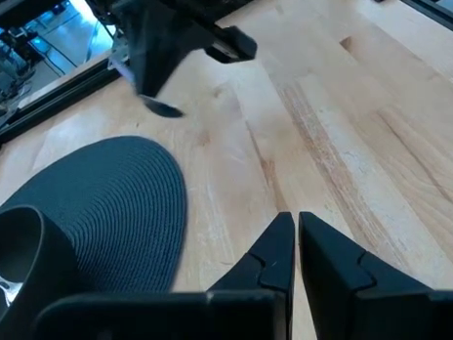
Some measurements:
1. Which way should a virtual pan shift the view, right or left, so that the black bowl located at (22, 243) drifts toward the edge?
right
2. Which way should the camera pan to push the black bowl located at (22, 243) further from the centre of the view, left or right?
right
